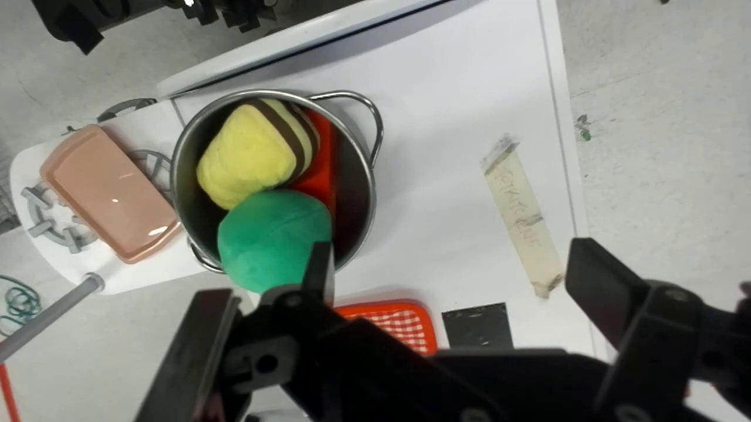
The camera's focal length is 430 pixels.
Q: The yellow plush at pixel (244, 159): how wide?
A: 47 millimetres.
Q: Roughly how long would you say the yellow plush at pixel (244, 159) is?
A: 79 millimetres.
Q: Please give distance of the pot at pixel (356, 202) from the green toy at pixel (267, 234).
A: 66 millimetres.
